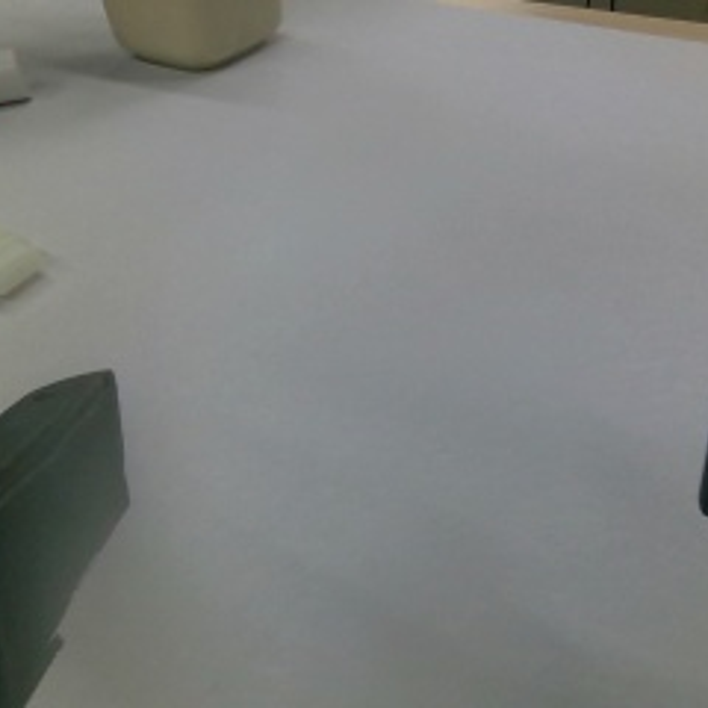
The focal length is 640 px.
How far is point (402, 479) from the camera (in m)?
0.15
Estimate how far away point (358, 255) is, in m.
0.22
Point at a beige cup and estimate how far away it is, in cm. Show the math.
Pixel: (181, 33)
Endpoints: (116, 35), (266, 35)
Size in pixels = 266 - 116 = 150 px
True size ≈ 8.5 cm
Depth = focal length * true size / size in pixels = 640 * 8.5 / 150 = 36.3 cm
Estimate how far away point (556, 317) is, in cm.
19.1
